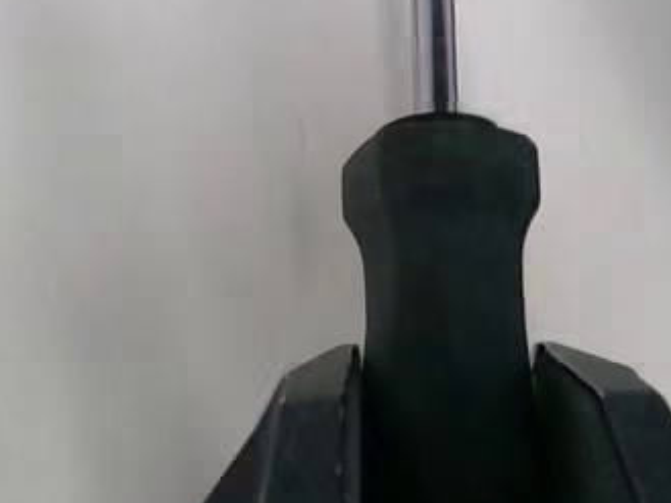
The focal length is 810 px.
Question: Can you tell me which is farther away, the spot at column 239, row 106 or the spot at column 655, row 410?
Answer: The spot at column 239, row 106 is further.

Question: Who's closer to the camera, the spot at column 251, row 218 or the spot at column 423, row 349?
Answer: It looks like the spot at column 423, row 349 is nearer.

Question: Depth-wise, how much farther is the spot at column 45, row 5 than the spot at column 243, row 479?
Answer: Roughly 3.1 in farther from the camera.

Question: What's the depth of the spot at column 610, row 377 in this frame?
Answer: 3.1 in from the camera.

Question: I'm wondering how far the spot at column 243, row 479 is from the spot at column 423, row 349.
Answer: I get 1.0 in.

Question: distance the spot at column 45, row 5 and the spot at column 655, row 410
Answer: Roughly 5.0 in in a straight line.

